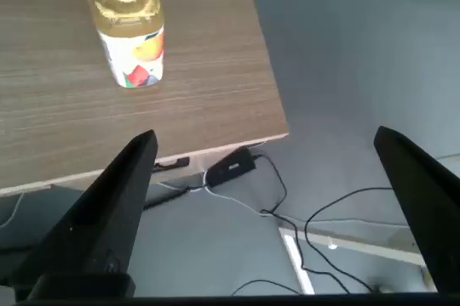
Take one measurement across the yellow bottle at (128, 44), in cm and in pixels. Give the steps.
Real size ≈ 5.4 cm
Edges: (102, 44), (163, 44)
Apparent size = 163 - 102 = 61 px
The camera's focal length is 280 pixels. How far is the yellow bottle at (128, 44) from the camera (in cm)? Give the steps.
Distance = focal length * real size / apparent size = 280 * 5.4 / 61 = 24.8 cm
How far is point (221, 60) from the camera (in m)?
0.403
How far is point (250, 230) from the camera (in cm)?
111.1
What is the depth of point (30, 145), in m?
0.317
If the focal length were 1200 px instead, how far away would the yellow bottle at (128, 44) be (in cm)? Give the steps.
Distance = focal length * real size / apparent size = 1200 * 5.4 / 61 = 106.2 cm
